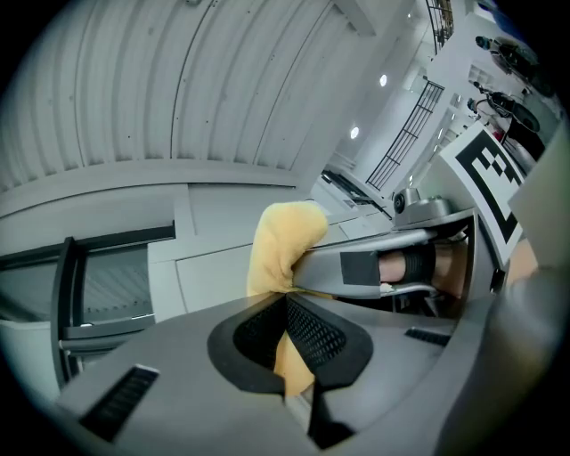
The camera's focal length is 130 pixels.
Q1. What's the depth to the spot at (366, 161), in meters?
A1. 5.40 m.

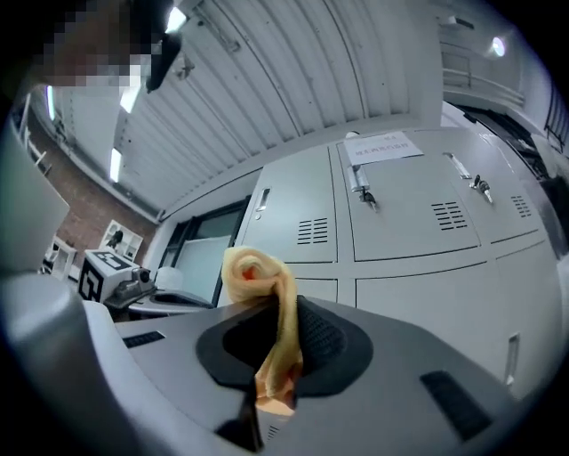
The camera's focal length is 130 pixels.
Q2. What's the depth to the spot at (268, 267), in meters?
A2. 0.10 m.

